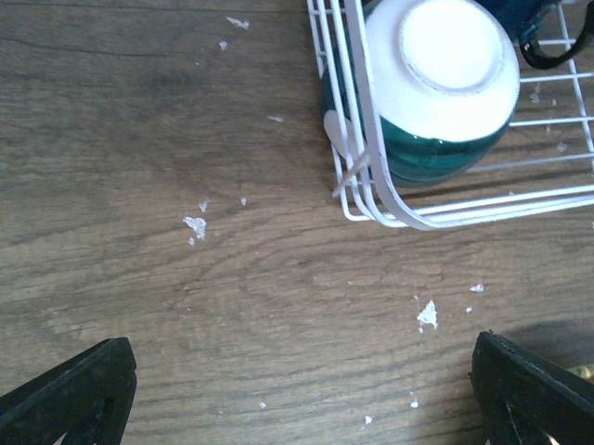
Prompt: In this wrist-cam shot, should you move up or down to point straight at the dark blue mug at [518, 16]? Use a full sentence.
Response: To line up on the dark blue mug at [518, 16], the camera view shows the gripper should go up.

Prompt: Relative to where the hand is now, is the dark blue mug at [518, 16] left or right? Use a full sentence.
Response: The lateral correction needed for the dark blue mug at [518, 16] is to the right.

Prompt: How far in front of the end effector tip, along its axis, is the dark blue mug at [518, 16]? Use a full sentence.
Response: The axial distance from the jaws to the dark blue mug at [518, 16] is 16.3cm.

